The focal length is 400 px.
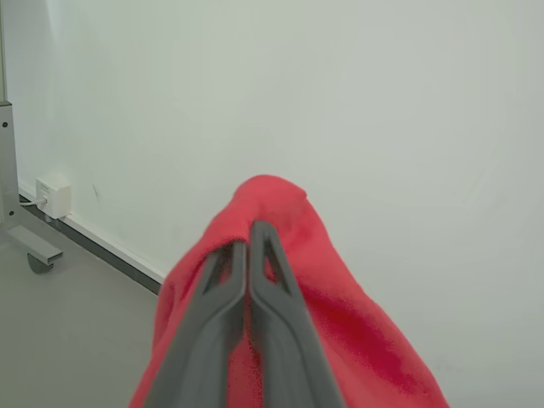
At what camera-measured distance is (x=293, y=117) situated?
2.078 ft

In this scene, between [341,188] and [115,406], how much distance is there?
53.9 centimetres

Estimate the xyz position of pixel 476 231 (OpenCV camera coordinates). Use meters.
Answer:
(0.275, 0.037, 0.543)

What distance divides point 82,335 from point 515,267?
77.9 cm

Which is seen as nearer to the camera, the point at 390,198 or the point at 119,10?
the point at 390,198

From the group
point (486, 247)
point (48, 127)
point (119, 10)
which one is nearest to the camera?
point (486, 247)

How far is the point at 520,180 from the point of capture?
0.500 m

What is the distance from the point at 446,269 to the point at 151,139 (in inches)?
23.47

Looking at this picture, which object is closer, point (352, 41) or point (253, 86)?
point (352, 41)

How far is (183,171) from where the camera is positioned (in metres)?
0.785

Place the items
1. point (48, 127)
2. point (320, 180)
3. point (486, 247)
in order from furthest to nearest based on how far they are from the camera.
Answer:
point (48, 127)
point (320, 180)
point (486, 247)

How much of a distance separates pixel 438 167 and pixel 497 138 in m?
0.078

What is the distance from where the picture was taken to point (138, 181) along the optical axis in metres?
0.862

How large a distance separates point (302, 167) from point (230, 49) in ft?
0.755

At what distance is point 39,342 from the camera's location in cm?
74.7

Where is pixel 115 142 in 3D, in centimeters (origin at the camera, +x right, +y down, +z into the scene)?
(-35.3, -13.7, 86.6)

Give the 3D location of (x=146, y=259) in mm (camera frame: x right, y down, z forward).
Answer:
(-301, 133, 925)

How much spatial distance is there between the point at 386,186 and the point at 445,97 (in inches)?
5.66

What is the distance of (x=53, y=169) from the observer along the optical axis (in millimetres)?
1020

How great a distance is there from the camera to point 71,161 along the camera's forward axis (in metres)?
0.968

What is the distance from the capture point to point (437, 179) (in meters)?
0.550

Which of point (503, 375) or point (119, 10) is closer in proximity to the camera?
point (503, 375)

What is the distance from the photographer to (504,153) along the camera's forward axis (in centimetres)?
50.1
